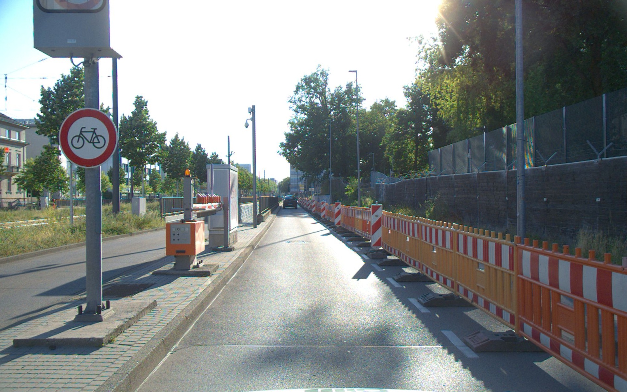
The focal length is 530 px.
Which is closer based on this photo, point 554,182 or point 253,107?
point 554,182

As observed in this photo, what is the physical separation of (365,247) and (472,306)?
8.81 metres

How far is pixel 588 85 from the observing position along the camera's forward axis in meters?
23.0

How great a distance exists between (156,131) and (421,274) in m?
24.0

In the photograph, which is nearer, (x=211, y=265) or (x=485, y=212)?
(x=211, y=265)

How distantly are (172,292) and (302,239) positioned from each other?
11.8 meters

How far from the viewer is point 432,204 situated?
25.3 metres

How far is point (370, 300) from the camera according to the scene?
8.02 m

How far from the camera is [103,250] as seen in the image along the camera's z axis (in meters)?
15.2

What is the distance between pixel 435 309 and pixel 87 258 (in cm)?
935

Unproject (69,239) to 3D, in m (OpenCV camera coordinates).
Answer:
(-7.79, 1.39, 16.46)

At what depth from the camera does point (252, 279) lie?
9816mm

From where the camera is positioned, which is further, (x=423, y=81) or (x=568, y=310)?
(x=423, y=81)

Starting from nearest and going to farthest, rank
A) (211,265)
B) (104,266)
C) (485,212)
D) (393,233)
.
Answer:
(211,265)
(104,266)
(393,233)
(485,212)

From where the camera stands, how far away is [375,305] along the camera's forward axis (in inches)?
299

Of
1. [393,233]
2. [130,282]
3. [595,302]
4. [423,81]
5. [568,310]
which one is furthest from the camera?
[423,81]

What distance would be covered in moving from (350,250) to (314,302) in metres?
7.33

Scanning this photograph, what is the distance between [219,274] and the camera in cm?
941

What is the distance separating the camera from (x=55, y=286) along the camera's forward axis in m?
8.89

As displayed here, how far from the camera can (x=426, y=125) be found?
226 ft

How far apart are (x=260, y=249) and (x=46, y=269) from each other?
19.6 ft

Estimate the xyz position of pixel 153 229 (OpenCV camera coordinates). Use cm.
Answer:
(-762, 162, 2434)

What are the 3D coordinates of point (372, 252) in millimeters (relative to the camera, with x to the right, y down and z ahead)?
(1387, 1472, 13658)
